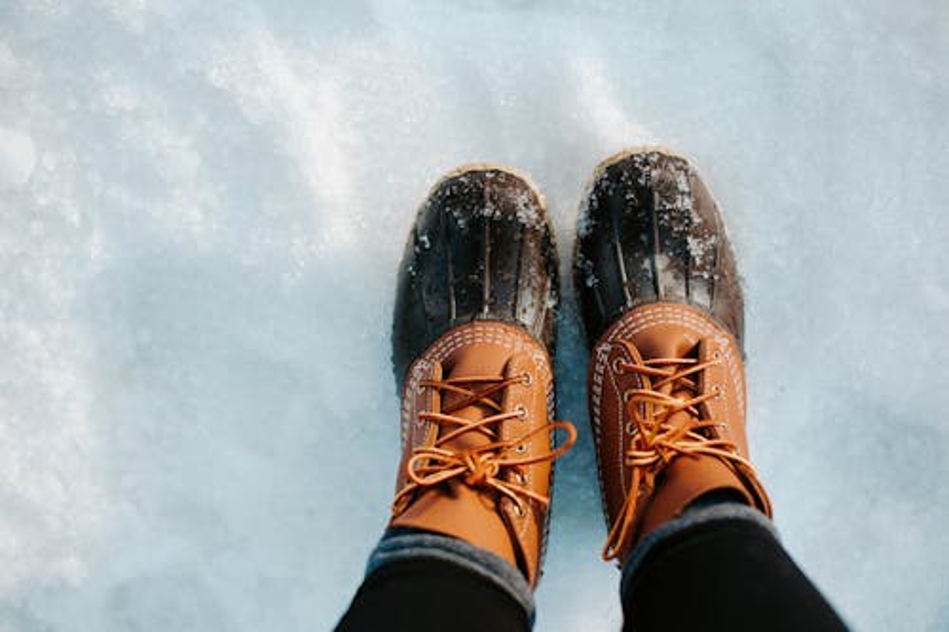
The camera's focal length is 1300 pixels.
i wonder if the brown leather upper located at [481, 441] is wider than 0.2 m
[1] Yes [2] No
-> [2]
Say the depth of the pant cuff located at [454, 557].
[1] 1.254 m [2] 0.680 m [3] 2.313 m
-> [2]
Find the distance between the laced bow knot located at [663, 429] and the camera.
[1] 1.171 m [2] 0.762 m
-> [2]
